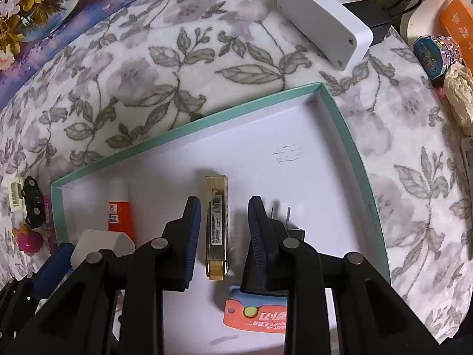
Turn this picture upside down. Is the gold lighter then on the left or right of the small orange bottle at (120, 221)?
Answer: left
If this photo were flipped left-to-right, would the small orange bottle at (120, 221) be to the left or right of the gold lighter?
Answer: right
